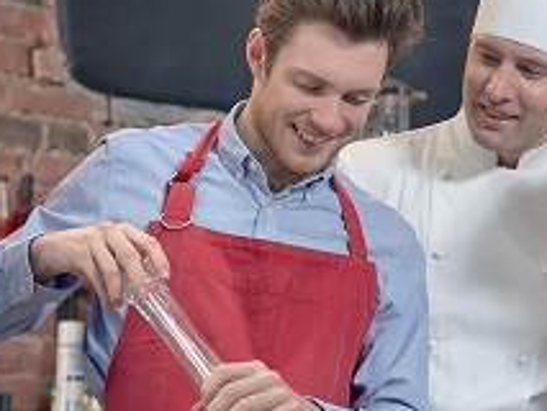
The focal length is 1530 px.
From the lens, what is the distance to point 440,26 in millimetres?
4224

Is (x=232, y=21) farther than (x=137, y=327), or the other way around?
(x=232, y=21)

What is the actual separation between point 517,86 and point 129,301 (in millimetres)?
794

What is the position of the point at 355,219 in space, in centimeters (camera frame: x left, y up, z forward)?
(-11, -2, 199)

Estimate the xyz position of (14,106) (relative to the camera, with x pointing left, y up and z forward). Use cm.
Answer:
(63, 24, 385)

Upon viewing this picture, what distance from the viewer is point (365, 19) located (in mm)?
1928

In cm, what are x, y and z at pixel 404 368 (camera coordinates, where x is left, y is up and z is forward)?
(-17, -21, 193)

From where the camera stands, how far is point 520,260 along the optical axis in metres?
2.30

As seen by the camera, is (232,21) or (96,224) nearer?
(96,224)

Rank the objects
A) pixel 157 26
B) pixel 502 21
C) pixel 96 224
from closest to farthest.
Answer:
pixel 96 224
pixel 502 21
pixel 157 26

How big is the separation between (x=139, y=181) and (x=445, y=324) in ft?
1.88

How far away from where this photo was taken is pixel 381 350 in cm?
193

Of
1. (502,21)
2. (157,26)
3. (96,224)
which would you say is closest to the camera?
(96,224)

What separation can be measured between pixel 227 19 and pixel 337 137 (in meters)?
2.04

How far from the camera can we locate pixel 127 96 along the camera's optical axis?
12.8ft

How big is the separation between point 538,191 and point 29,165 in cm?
181

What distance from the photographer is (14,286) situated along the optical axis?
184 centimetres

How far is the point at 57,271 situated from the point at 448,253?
76 centimetres

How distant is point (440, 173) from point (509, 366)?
1.09ft

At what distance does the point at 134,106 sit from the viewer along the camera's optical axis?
3.91 meters

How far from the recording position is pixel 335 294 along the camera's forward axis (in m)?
1.90

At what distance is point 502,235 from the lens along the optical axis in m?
2.32

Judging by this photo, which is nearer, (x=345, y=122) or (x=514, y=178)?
(x=345, y=122)
